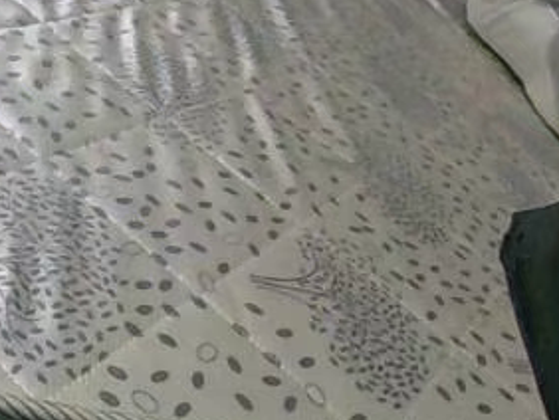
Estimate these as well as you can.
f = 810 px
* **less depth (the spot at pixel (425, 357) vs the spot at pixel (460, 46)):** The spot at pixel (425, 357)
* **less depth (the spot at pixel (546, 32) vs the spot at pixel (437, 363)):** The spot at pixel (437, 363)
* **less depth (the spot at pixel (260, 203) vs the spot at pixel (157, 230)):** The spot at pixel (157, 230)
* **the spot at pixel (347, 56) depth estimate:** 68.0 cm
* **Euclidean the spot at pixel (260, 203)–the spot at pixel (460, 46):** 49.4 cm
